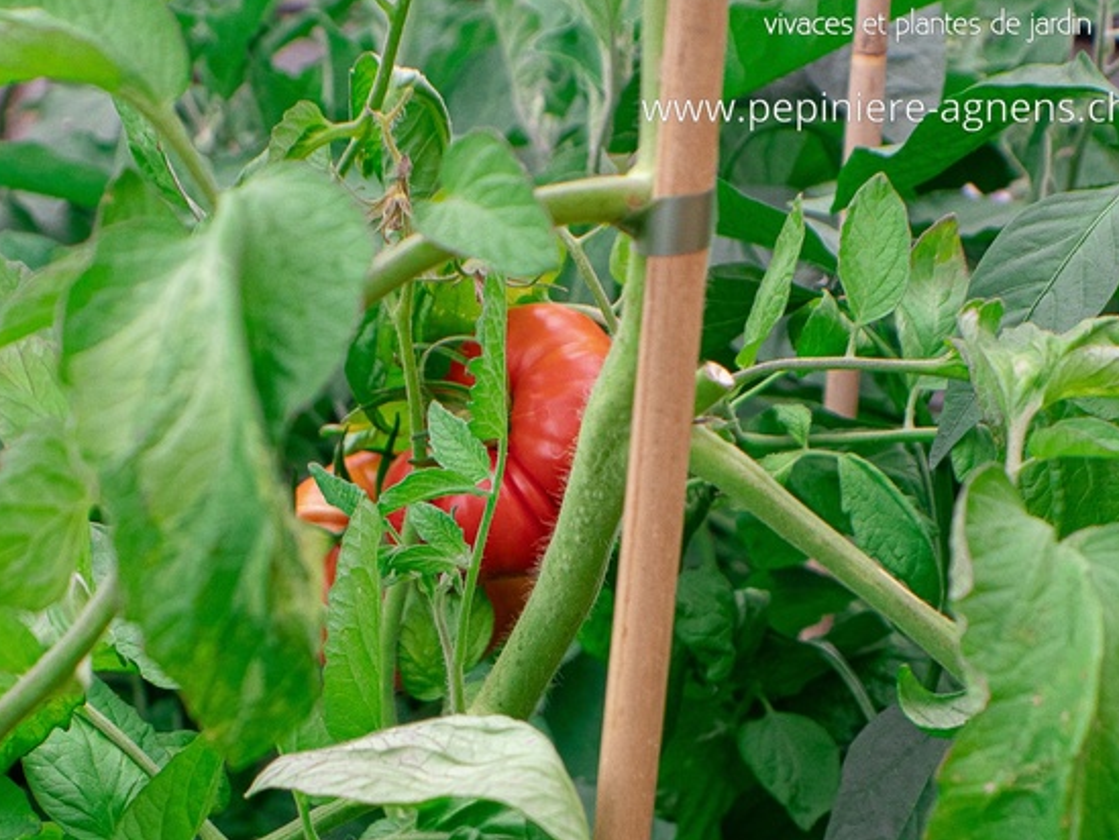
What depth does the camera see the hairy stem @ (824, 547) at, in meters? 0.527 m
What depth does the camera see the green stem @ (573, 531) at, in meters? 0.505 m
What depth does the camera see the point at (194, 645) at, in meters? 0.363 m
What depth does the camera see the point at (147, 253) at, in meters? 0.382 m
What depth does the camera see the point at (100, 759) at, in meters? 0.543 m
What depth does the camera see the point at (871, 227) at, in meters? 0.545 m
